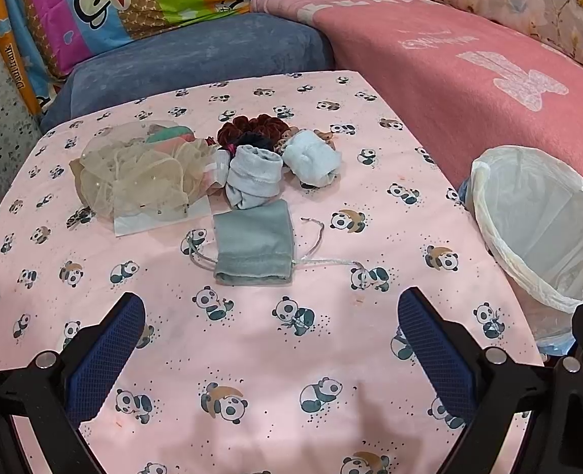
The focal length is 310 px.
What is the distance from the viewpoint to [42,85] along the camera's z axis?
2.265 ft

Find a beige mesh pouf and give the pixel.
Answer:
(139, 178)

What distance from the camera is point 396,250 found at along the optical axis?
290 mm

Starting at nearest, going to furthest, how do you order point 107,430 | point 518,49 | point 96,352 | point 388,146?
point 96,352 → point 107,430 → point 388,146 → point 518,49

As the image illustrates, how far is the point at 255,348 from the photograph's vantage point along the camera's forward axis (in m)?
0.241

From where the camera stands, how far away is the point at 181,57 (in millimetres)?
657

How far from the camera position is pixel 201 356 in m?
0.235

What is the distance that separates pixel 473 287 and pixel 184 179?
0.940ft

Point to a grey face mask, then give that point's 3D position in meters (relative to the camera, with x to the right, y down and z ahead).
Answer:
(256, 244), at (-0.032, 0.007, 0.284)

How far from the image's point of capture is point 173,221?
1.056 feet

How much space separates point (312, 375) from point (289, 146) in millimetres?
219

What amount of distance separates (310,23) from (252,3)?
35.9 centimetres

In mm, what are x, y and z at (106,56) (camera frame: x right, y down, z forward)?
(-573, -549, 728)

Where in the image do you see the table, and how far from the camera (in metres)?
[218, 455], 0.186 metres

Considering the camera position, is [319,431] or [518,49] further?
[518,49]

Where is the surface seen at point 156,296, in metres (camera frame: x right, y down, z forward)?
(-0.124, 0.058, 0.269)

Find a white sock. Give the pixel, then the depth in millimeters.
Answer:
[312,163], 306 millimeters

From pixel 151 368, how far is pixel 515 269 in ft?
1.133

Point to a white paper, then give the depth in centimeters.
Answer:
(162, 221), 32.2 centimeters

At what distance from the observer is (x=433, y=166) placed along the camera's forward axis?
362 millimetres

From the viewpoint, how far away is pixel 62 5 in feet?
1.753

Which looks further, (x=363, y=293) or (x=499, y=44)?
(x=499, y=44)

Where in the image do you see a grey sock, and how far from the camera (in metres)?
(253,178), 0.296 metres
